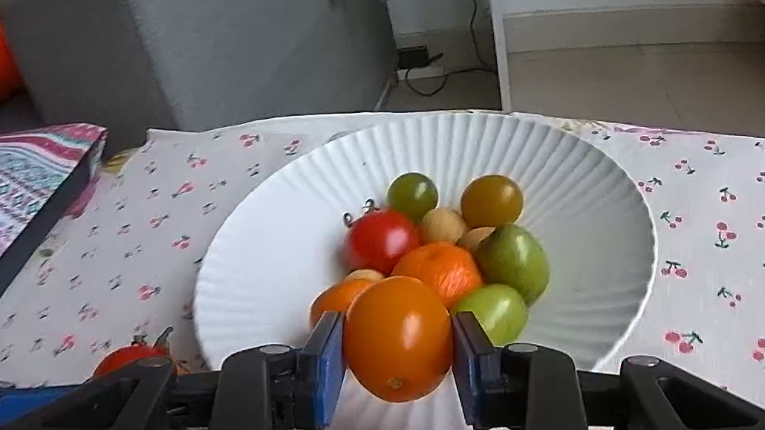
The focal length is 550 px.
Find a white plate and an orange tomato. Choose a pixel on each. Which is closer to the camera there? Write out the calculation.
White plate: at (272, 257), depth ~ 28.1 cm
Orange tomato: at (399, 327), depth ~ 13.2 cm
Comparison: 13.2 < 28.1
Closer to the camera: orange tomato
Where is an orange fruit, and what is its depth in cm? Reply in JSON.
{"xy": [448, 270], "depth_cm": 23.0}
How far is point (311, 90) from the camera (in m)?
0.75
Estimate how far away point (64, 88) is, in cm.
46.5
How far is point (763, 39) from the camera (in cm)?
113.0
